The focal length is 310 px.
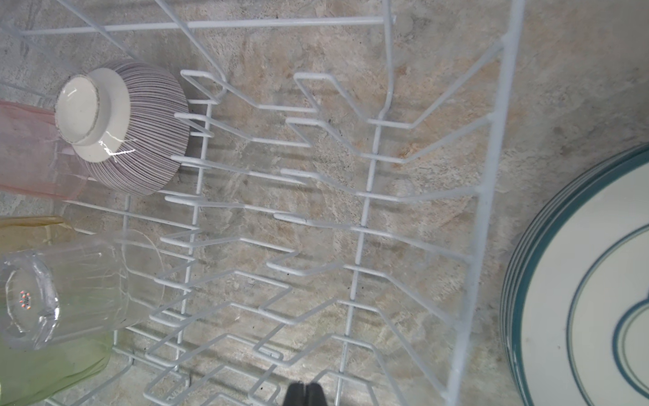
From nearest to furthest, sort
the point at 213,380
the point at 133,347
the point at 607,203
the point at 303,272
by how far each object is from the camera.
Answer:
the point at 607,203, the point at 303,272, the point at 213,380, the point at 133,347

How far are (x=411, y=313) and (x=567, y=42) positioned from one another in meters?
0.198

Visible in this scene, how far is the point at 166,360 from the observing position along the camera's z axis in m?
0.290

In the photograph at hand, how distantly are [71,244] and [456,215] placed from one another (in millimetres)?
287

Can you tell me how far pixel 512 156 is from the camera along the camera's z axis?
221mm

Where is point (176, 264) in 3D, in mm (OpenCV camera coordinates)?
(-149, 59, 293)

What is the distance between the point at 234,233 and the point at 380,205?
13.4 centimetres

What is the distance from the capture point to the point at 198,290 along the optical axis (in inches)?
11.20

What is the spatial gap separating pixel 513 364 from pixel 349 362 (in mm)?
118

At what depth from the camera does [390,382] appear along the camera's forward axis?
0.233 metres

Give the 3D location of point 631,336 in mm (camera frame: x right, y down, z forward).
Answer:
(165, 68, 173)

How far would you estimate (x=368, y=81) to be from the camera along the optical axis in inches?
9.87

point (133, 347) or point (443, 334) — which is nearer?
point (443, 334)

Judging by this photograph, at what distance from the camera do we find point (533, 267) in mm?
171

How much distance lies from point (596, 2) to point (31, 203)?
22.32 inches

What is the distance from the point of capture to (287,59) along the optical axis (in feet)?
0.889

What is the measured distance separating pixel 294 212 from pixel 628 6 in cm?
24.8

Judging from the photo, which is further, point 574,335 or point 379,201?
point 379,201

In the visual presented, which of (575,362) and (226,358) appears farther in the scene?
(226,358)

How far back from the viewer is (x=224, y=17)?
0.291 metres

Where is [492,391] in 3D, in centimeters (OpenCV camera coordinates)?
(11.7, 12.5, 21.5)

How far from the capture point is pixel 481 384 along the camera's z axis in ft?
0.711

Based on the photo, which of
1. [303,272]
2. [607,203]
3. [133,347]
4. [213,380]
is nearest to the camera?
[607,203]
